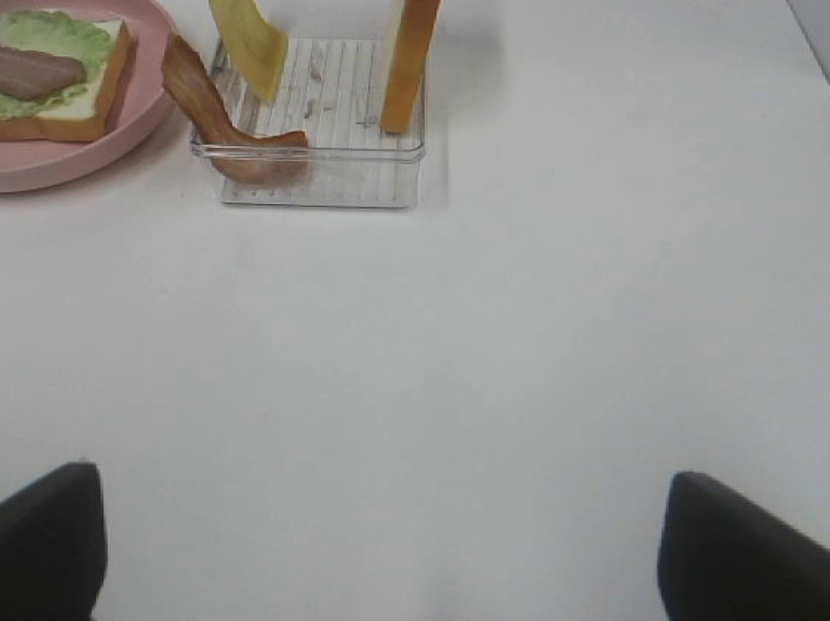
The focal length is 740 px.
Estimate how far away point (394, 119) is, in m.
0.469
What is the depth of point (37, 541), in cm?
9.7
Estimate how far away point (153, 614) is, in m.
0.315
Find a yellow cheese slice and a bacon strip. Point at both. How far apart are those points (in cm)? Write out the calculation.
Yellow cheese slice: at (413, 37), depth ≈ 42.2 cm
Bacon strip: at (25, 74), depth ≈ 46.9 cm
Gap in the image plane ≈ 24.2 cm
Depth gap = 46.9 - 42.2 = 4.7 cm
Total distance = sqrt(gap in the image plane^2 + depth gap^2) = sqrt(24.2^2 + 4.7^2) = 24.7 cm
